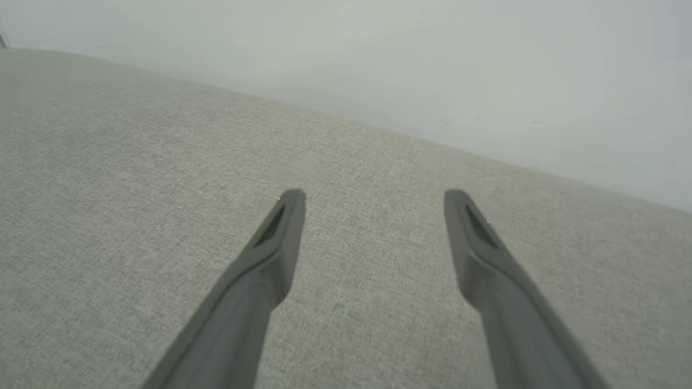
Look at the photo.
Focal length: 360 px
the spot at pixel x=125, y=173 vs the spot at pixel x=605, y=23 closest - The spot at pixel x=125, y=173
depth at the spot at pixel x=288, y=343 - 0.167 m
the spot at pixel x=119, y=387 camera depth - 0.151 m
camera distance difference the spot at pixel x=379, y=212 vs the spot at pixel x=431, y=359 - 0.075 m
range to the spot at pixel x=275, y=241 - 0.088 m
